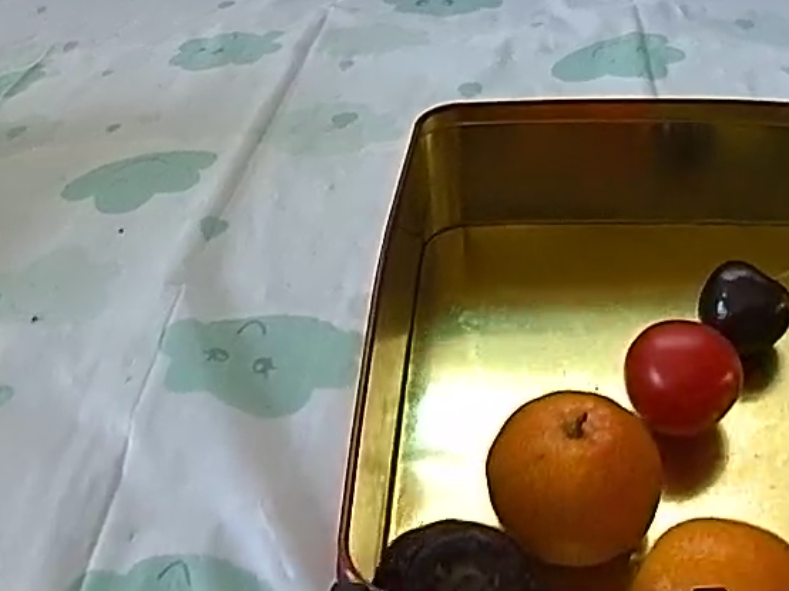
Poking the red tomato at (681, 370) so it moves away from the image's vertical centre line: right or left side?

left

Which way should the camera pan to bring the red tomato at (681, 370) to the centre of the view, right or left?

right

